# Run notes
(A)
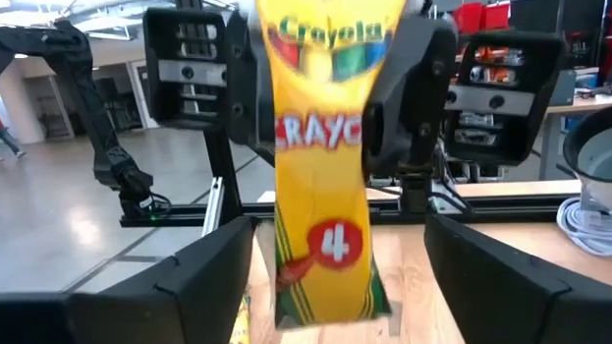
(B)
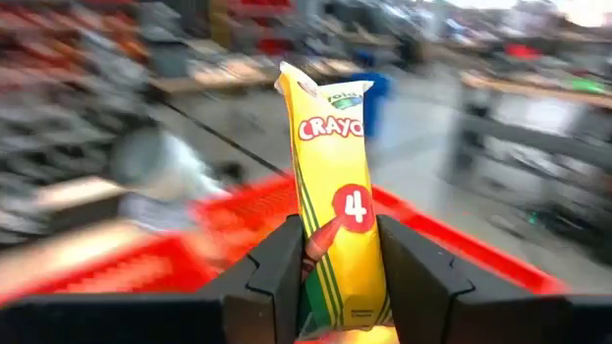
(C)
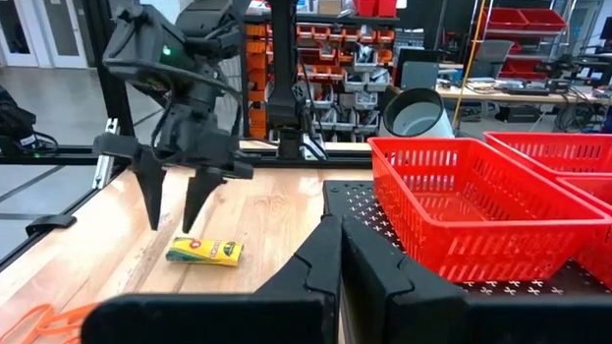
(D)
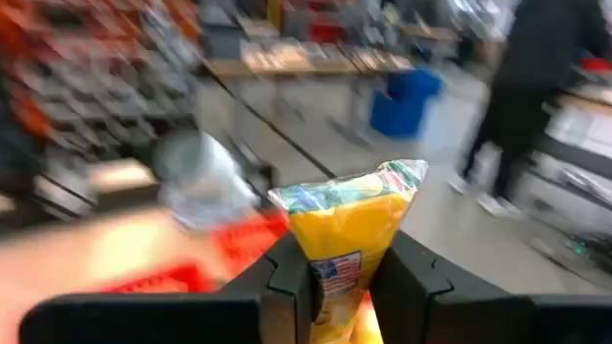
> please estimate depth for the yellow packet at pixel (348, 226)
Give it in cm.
Maybe 7.3 cm.
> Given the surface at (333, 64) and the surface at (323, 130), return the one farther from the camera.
The surface at (323, 130) is farther.
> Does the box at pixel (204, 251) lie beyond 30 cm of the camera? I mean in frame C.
yes
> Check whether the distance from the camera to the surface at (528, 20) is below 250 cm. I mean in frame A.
no
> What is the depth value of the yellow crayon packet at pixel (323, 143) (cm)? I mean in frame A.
8.2 cm, roughly.
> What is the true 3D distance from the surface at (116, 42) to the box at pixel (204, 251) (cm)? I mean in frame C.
roughly 26.0 cm
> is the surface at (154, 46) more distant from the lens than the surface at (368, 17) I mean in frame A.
yes
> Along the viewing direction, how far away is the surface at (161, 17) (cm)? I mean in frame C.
I'd say 32.5 cm.
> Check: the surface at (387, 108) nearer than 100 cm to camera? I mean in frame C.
yes
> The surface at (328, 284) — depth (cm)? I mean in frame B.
8.8 cm.
